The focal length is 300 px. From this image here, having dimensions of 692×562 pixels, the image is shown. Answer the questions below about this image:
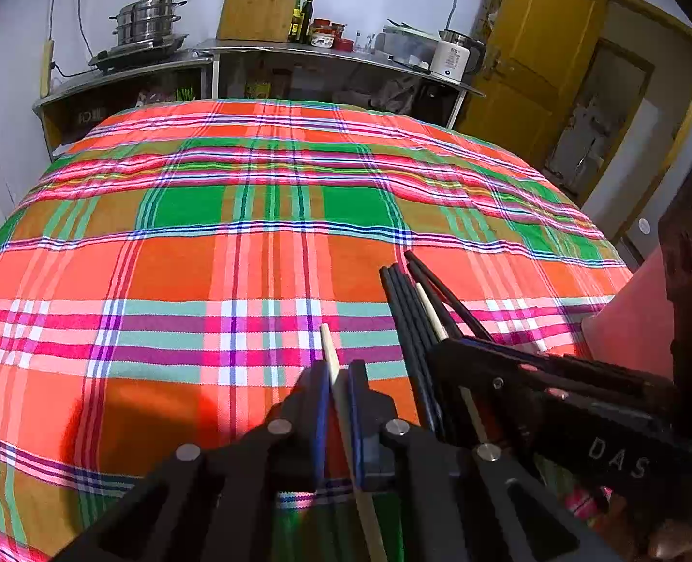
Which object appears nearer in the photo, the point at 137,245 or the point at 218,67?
the point at 137,245

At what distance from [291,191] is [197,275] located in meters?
0.09

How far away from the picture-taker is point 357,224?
0.605 feet

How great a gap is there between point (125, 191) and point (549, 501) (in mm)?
267

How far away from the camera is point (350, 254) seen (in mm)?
169

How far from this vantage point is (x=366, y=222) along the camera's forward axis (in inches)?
7.41

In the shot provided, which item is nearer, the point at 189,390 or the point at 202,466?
the point at 202,466

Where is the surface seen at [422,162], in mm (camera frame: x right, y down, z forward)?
(76, -117, 273)

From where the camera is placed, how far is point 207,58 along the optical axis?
69.0 cm

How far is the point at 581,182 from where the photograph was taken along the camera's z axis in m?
2.72

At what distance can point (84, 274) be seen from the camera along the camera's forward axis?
11.9cm

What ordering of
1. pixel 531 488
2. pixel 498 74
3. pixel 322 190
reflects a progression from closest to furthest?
1. pixel 531 488
2. pixel 322 190
3. pixel 498 74

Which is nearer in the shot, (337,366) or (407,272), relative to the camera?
(337,366)

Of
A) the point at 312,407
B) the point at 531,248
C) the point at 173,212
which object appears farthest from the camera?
the point at 531,248

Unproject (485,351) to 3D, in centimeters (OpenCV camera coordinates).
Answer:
(6.0, 2.9, 11.4)

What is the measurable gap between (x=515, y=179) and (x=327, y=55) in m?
0.83

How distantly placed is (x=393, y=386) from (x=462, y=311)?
0.07 metres

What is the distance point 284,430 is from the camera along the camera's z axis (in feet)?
0.25

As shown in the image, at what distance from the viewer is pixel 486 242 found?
8.52 inches

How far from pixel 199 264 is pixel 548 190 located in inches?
18.18

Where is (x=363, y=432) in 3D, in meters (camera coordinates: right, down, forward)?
(0.005, 0.043, 0.078)

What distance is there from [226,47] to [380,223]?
1007mm

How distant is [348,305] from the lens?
0.488ft
